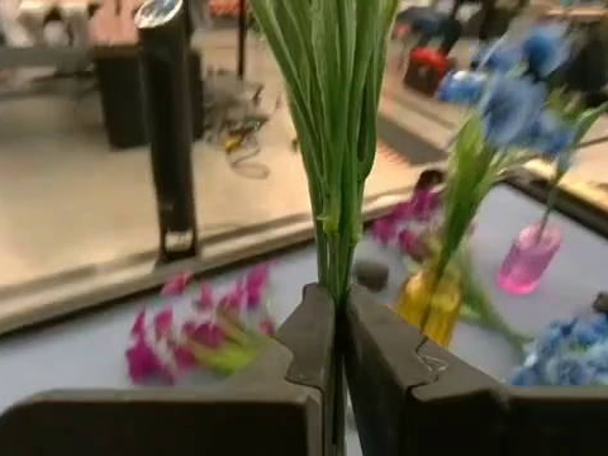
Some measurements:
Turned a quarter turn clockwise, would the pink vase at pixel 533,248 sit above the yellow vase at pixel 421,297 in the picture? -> No
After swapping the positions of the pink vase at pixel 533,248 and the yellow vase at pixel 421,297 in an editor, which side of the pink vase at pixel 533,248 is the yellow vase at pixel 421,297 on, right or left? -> Right
